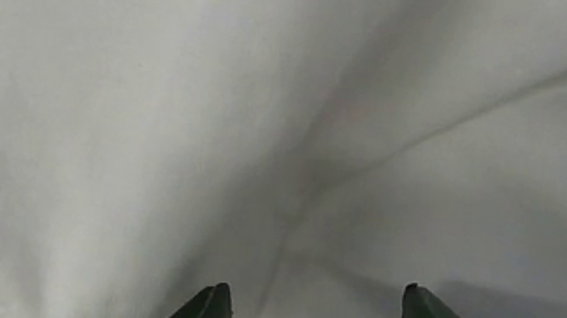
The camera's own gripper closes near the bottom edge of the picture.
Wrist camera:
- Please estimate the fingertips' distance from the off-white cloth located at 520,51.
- ~6.7 cm.
